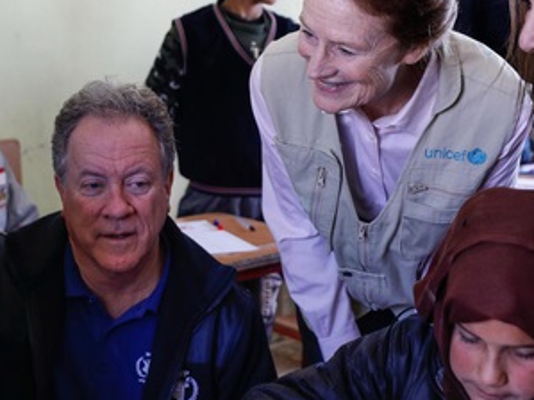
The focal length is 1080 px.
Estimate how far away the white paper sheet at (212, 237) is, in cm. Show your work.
Endpoints: (176, 223), (256, 248)
Real size ~ 27.1 cm
Apparent size = sqrt((256 - 176)**2 + (248 - 223)**2) = 84 px
Depth = focal length * real size / apparent size = 1080 * 27.1 / 84 = 348.4 cm
